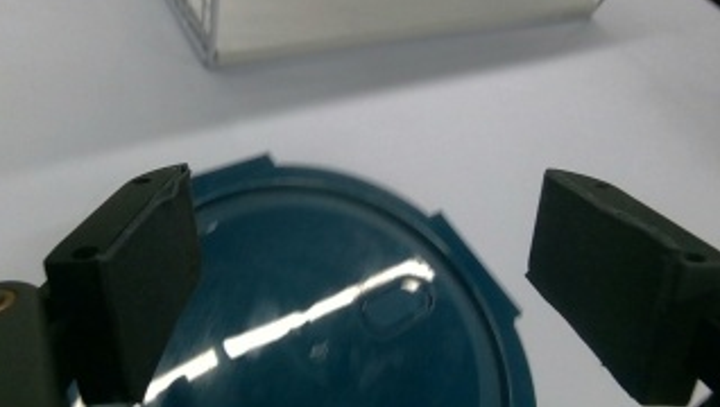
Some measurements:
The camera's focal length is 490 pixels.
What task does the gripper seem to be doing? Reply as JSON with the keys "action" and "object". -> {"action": "reaching to grasp", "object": "round blue lid"}
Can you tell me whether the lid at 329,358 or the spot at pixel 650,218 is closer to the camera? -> The spot at pixel 650,218
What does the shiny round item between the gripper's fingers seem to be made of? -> Plastic
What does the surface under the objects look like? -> A plain white surface
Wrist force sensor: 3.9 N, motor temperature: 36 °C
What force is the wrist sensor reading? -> The wrist sensor is reading a force of 3.9 N.
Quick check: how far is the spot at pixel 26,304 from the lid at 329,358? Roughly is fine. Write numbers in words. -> Four inches
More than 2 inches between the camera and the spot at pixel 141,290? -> Yep
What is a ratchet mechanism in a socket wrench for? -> It lets the handle turn the fastener in one direction and swing back freely in the other without being taken off.
